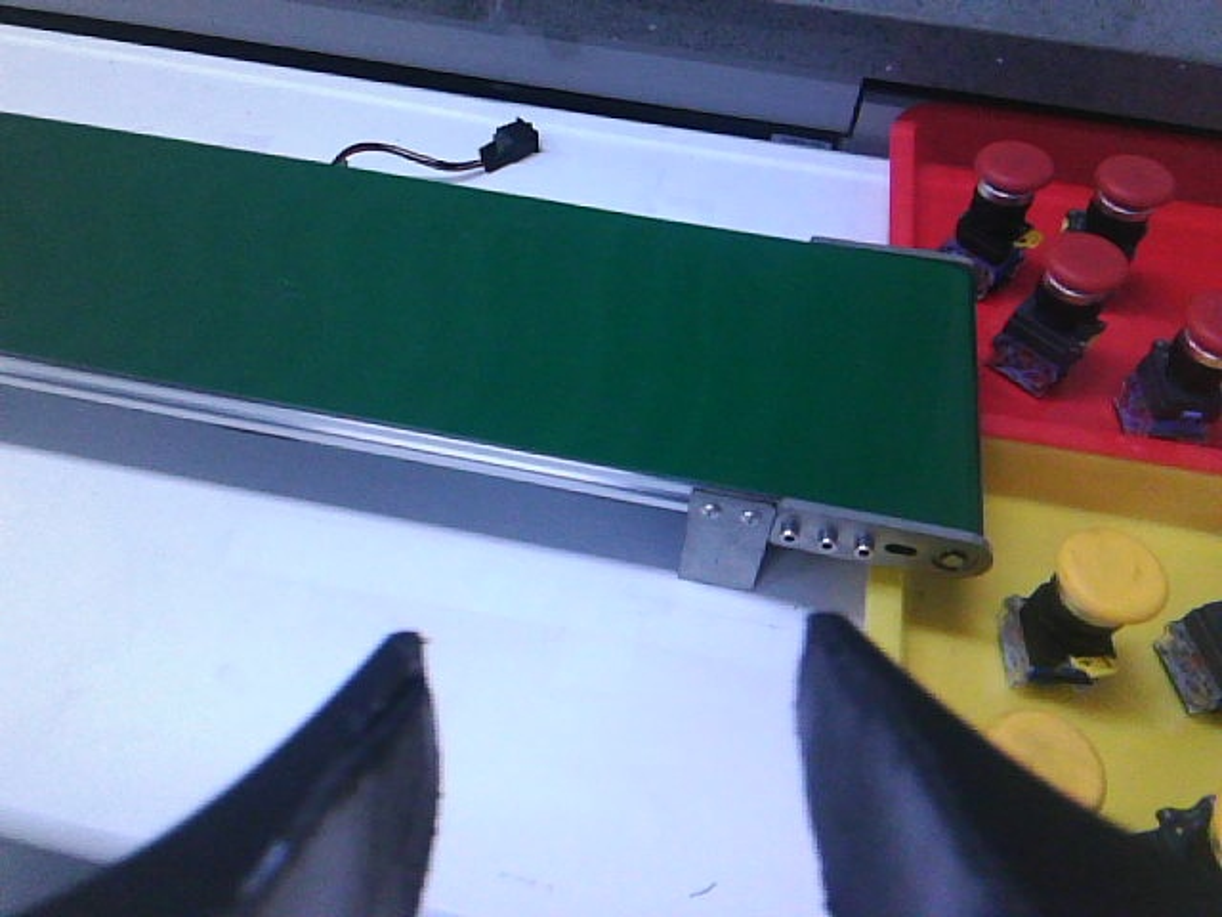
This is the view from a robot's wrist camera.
(1) Does the yellow button at [1110, 577] fit in 7.7 centimeters of space side to side? Return a boolean.
Solution: True
(2) From this photo, how wide is the red button at [1012, 167]? Report lengths in cm. Just the number.
Solution: 3.7
(3) quick check: the yellow tray at [936, 625] or the yellow button at [1110, 577] closer to cam?
Solution: yellow button
(4) Compute the norm of the vector from the red button at [1012, 167] to the yellow button at [1110, 577]. Report lengths in cm. Just the number.
Solution: 22.9
